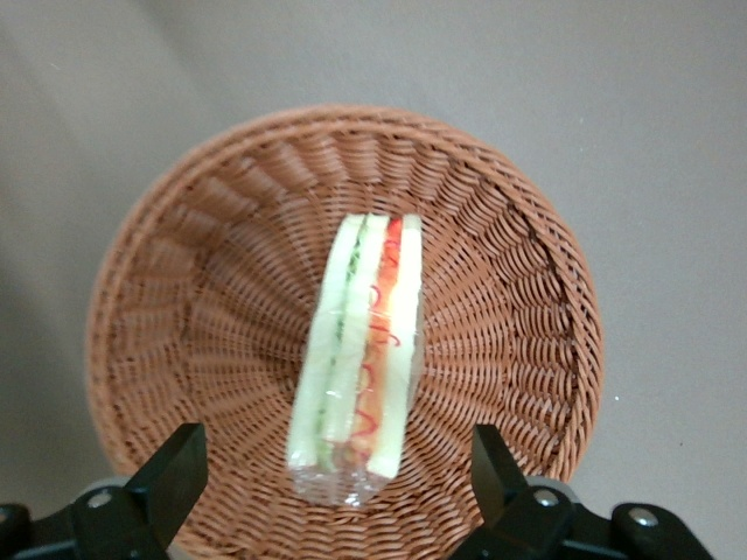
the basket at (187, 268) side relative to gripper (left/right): left
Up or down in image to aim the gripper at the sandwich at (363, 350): up
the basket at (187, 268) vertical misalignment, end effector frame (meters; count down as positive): -0.042
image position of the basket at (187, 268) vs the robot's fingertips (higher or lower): higher
